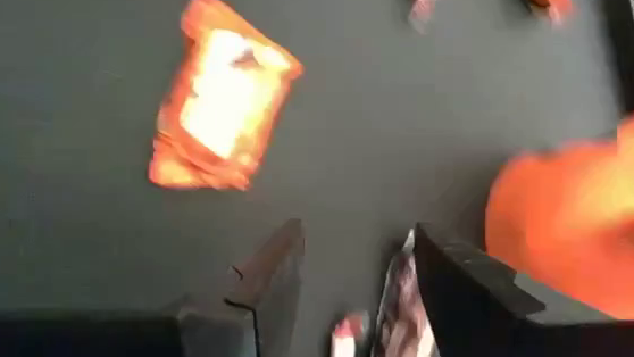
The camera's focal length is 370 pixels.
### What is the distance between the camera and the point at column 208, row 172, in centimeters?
15.5 centimeters.

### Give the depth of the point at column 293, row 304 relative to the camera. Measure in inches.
3.7 inches.

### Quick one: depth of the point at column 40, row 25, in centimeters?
14.6 centimeters.

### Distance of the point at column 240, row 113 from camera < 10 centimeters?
No.

